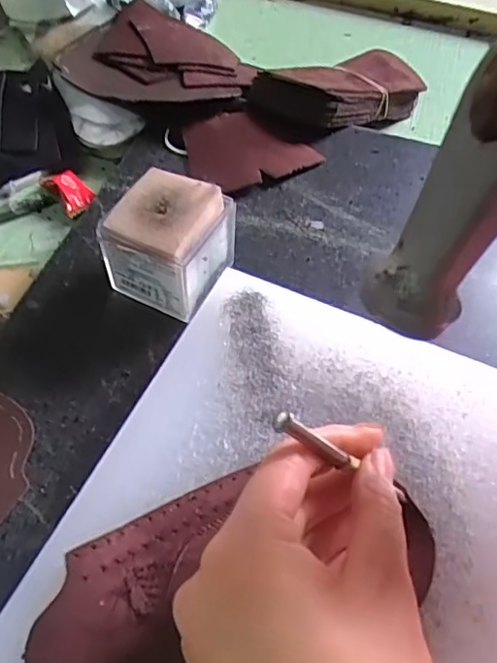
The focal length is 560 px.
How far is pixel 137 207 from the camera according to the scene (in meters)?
0.301

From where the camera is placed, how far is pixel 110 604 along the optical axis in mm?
212

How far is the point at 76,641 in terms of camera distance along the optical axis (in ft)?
0.664

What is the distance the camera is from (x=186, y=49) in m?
0.457

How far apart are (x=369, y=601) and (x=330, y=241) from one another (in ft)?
0.812

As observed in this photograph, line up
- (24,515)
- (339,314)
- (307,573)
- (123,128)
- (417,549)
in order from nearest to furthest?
1. (307,573)
2. (417,549)
3. (24,515)
4. (339,314)
5. (123,128)

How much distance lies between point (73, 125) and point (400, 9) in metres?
0.352

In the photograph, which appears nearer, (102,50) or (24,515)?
(24,515)

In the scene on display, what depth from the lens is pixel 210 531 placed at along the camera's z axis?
23.0 cm

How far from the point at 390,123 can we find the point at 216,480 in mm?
353

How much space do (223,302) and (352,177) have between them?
16.3cm

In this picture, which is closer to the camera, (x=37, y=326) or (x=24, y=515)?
(x=24, y=515)

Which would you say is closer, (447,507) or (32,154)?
(447,507)

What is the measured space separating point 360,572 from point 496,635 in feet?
0.287

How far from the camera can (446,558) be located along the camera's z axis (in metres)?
0.229

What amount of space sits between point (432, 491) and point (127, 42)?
41.4cm

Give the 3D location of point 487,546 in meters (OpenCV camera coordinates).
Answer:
(0.099, 0.089, 0.233)

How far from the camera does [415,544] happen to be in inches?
8.98

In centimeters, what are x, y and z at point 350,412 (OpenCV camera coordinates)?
(4.8, 3.8, 26.5)

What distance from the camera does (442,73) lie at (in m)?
0.510

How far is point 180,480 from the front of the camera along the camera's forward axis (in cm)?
24.4

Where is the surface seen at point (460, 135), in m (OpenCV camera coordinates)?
(0.049, -0.045, 0.129)

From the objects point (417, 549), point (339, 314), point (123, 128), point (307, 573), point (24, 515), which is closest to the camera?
point (307, 573)
